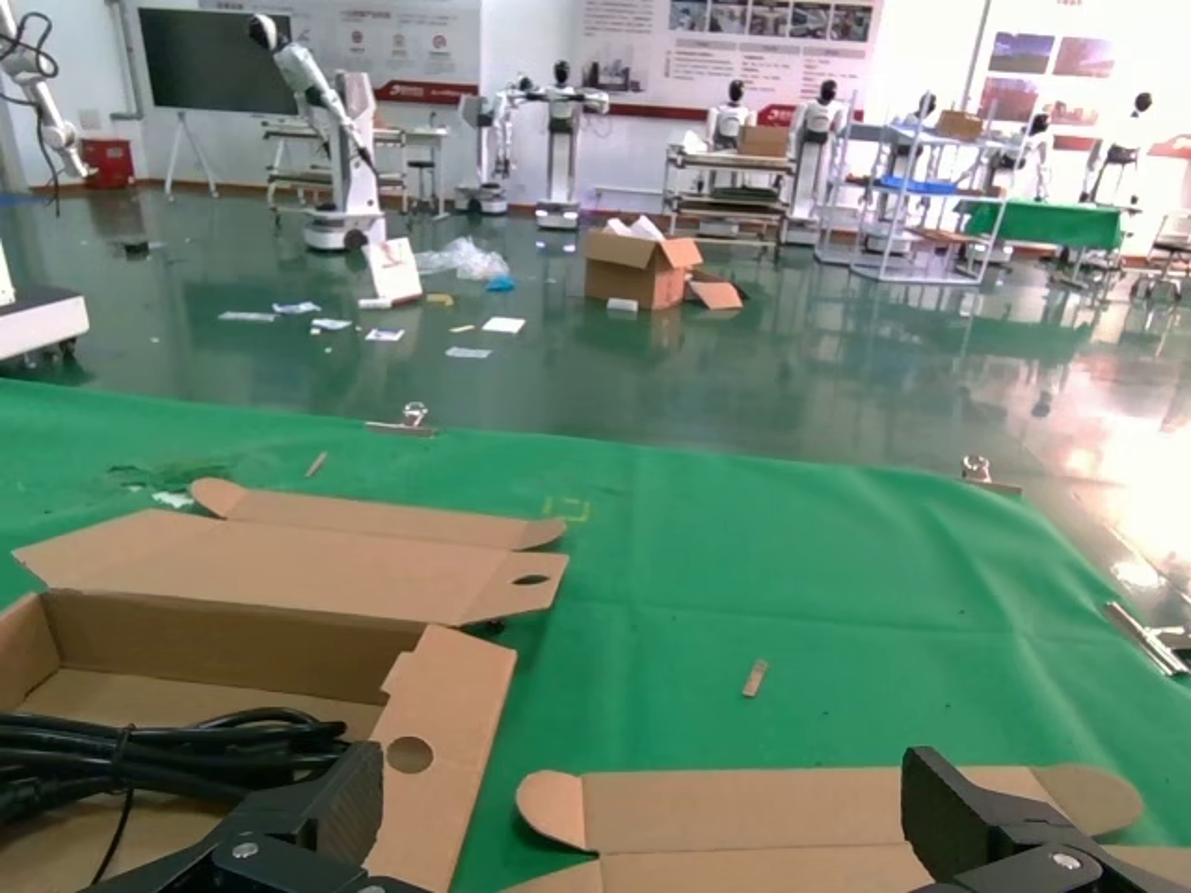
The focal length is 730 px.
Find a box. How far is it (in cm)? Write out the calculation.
Position in the image: (629, 268)
Endpoints: (586, 266), (685, 275)
Apparent size = sqrt((685 - 586)**2 + (275 - 266)**2) = 99 px
Actual size ~ 57.2 cm
Depth = focal length * actual size / apparent size = 730 * 57.2 / 99 = 421.8 cm
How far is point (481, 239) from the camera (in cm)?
537.8
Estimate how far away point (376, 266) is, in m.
3.824
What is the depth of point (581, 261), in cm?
503.8
